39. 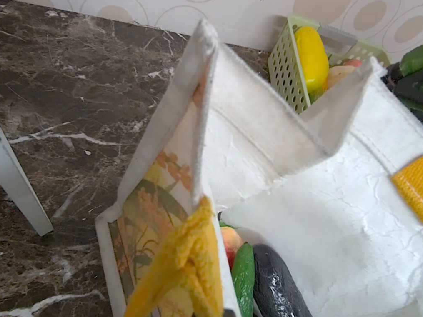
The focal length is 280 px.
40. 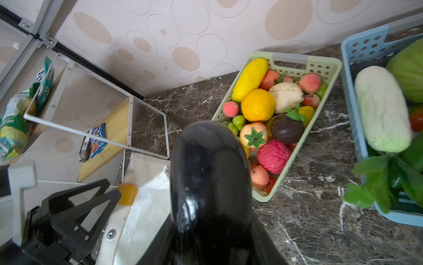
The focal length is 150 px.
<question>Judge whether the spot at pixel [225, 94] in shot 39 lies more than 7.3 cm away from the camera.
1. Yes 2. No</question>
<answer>1</answer>
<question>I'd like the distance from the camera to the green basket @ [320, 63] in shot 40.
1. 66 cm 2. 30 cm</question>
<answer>2</answer>
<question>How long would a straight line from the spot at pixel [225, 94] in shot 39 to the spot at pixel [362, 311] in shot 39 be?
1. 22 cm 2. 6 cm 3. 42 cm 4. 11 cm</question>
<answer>1</answer>
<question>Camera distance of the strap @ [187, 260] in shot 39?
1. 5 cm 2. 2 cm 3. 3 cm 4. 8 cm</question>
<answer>4</answer>
